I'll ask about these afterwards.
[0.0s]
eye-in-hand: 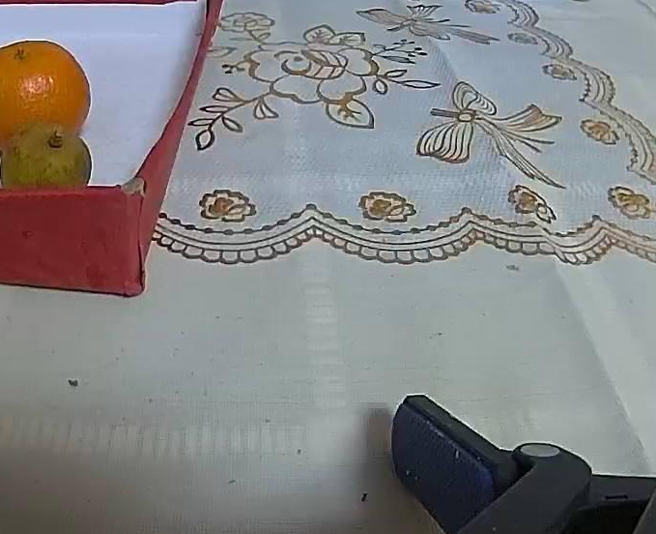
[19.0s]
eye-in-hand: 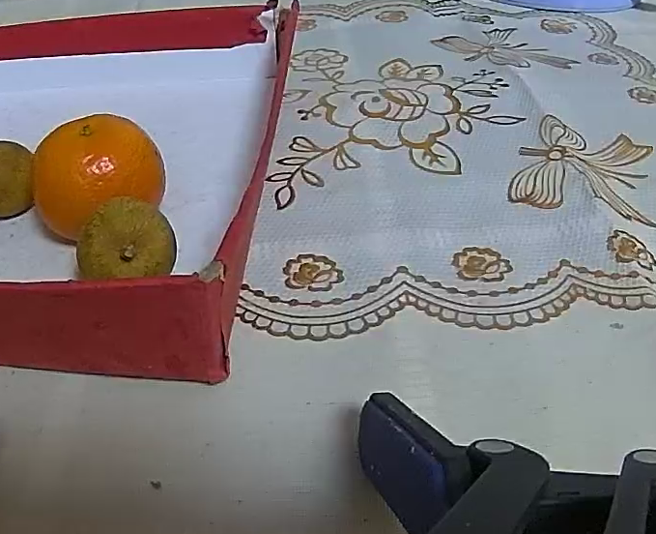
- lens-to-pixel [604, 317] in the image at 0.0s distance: 20.2 cm.
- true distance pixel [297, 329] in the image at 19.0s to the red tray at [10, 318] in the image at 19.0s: 7.7 cm.
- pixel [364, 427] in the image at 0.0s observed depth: 16.5 cm.
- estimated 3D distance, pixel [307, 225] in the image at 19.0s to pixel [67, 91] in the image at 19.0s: 15.6 cm.
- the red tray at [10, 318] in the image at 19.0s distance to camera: 16.7 cm.
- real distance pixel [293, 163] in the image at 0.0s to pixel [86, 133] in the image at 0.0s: 7.7 cm.
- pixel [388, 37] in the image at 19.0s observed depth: 37.1 cm.
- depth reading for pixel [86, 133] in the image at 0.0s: 25.2 cm.
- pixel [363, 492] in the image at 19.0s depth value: 15.5 cm.
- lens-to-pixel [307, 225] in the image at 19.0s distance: 23.7 cm.
